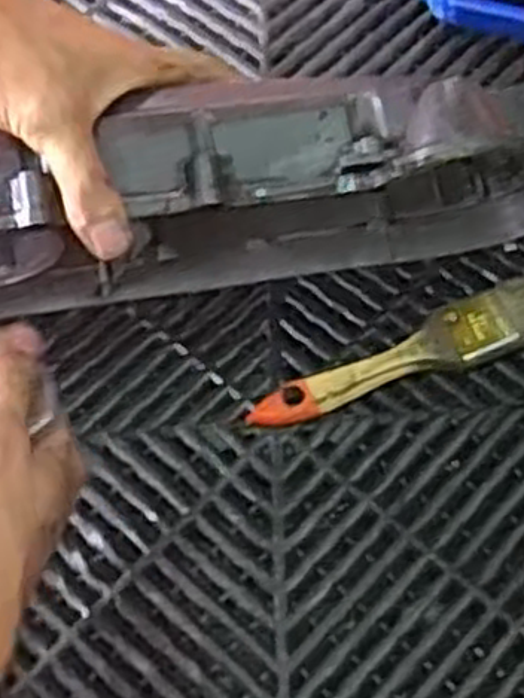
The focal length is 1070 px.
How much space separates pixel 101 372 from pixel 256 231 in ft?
0.370

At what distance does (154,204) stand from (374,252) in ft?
0.564

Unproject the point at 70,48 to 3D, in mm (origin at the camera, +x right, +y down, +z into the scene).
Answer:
(-78, -124, 452)

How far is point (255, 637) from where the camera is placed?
50.9 centimetres

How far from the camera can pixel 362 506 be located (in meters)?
0.527

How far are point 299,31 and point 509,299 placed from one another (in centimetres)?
23.1

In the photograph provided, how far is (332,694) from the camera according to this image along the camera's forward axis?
49.0 centimetres

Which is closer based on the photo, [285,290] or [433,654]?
[433,654]

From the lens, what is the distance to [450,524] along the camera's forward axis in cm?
51.7

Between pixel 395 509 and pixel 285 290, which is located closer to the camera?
pixel 395 509

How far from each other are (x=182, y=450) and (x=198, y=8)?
0.298m

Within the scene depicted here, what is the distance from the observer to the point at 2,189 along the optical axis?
44.1 centimetres

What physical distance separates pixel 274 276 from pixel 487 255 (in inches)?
4.57

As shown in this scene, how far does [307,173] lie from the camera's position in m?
0.445

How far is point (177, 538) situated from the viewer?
21.10 inches

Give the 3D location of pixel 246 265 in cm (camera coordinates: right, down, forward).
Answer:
(-0.8, -4.5, 58.4)

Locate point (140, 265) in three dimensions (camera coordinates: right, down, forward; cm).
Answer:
(-6.4, -4.4, 57.9)

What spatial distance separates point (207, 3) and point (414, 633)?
0.414 m

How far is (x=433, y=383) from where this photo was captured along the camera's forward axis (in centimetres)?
54.9

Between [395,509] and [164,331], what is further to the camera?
[164,331]

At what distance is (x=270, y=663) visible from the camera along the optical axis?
50.1 cm
